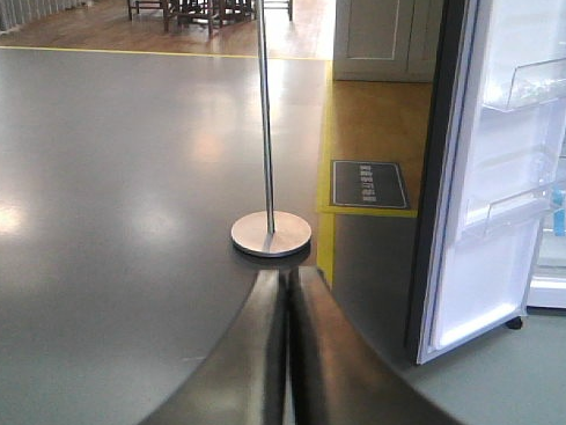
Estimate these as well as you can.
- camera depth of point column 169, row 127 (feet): 9.7
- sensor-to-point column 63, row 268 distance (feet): 5.9
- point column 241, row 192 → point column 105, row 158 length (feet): 2.4
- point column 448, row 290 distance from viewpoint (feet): 4.2
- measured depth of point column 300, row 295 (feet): 0.4
